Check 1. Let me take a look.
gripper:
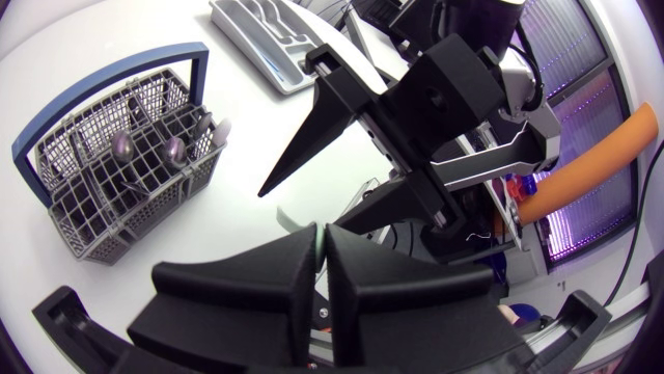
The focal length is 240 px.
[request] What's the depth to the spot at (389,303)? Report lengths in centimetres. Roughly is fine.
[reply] Around 4 cm
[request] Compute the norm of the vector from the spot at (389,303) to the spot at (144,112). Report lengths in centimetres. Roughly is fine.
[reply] Around 29 cm
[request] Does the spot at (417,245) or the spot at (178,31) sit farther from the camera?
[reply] The spot at (417,245)
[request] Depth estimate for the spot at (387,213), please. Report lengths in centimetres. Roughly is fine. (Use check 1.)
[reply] Around 13 cm
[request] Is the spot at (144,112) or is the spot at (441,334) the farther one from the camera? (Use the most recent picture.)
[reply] The spot at (144,112)
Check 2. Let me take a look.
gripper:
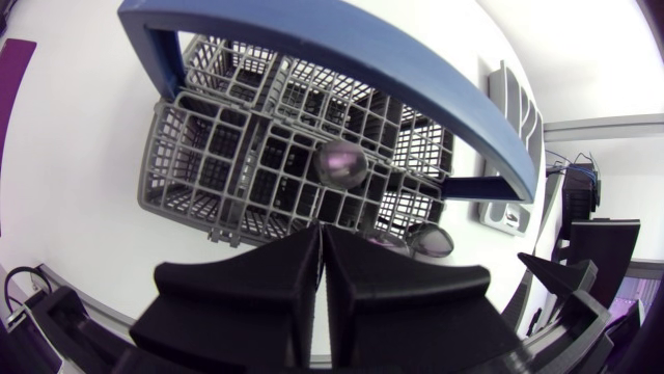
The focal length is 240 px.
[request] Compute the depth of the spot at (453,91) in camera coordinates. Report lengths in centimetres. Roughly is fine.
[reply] Around 5 cm
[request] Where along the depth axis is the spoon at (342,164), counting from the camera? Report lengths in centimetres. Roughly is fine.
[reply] Around 14 cm
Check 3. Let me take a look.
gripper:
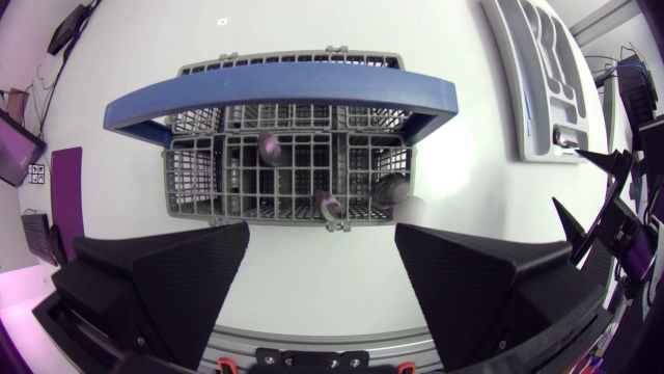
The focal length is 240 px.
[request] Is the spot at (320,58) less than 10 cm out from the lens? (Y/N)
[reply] N
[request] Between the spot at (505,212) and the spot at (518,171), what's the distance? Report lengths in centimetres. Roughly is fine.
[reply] Around 7 cm
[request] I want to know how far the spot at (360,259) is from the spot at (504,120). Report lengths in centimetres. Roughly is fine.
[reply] Around 32 cm
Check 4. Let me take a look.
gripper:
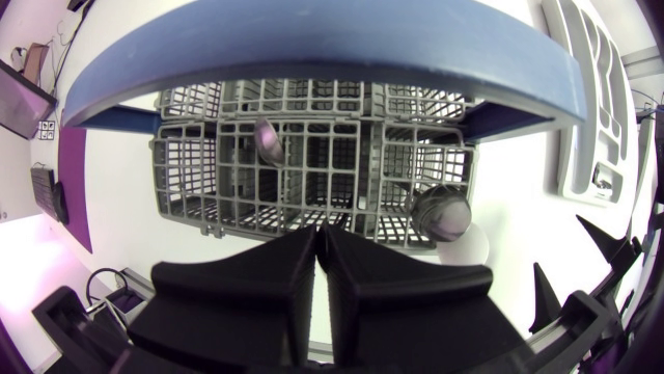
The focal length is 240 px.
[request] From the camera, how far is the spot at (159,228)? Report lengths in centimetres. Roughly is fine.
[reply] Around 29 cm
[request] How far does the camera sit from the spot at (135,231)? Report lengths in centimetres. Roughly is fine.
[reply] Around 30 cm
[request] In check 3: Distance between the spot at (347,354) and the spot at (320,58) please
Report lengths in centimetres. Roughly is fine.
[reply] Around 35 cm
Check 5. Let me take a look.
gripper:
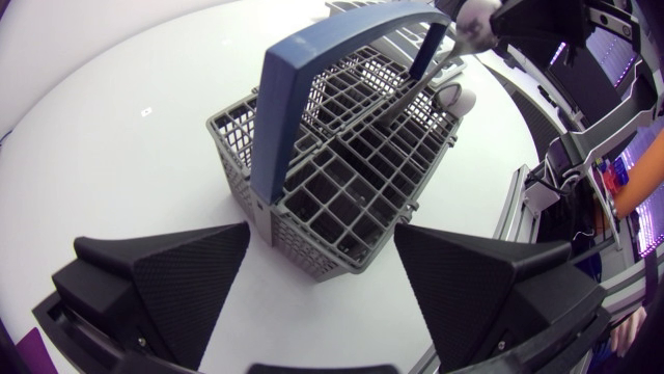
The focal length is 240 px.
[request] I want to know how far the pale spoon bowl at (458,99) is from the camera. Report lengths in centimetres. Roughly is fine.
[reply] Around 21 cm
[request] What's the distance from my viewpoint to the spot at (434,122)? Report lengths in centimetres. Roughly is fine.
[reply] Around 21 cm
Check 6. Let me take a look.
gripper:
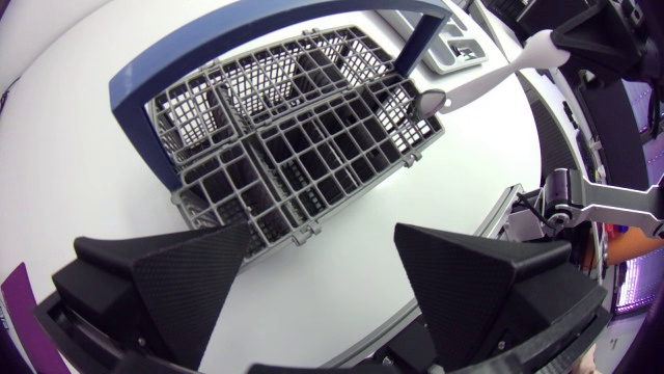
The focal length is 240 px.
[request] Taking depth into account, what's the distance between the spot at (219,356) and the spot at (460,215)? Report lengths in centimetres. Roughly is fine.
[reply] Around 38 cm
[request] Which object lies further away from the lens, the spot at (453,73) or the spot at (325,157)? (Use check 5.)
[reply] The spot at (453,73)
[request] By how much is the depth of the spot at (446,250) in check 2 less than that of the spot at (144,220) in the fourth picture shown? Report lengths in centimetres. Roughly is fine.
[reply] 15 cm
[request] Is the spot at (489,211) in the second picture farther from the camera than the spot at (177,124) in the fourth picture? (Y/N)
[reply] Y
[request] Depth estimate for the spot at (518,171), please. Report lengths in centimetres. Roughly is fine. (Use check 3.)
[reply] Around 29 cm
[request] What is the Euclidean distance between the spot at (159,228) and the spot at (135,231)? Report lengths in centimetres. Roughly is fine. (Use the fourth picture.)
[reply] Around 7 cm
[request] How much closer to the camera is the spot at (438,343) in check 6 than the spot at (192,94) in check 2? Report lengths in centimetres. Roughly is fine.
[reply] 5 cm
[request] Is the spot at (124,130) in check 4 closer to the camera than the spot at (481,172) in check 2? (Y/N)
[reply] Y
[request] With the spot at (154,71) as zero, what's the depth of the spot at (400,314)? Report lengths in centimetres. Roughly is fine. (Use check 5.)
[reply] Around -12 cm
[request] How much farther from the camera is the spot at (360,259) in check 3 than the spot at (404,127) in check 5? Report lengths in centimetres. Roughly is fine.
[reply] 10 cm
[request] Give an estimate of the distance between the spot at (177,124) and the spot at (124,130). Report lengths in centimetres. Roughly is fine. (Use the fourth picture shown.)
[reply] Around 4 cm
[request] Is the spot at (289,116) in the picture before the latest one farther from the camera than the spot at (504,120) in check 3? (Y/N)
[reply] N
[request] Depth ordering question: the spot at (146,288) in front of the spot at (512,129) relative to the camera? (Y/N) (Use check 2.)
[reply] N
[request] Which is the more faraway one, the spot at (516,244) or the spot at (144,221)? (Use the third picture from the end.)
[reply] The spot at (144,221)
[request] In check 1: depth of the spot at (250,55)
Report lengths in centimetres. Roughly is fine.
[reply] Around 48 cm
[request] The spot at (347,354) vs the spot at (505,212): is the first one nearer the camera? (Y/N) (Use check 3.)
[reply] Y
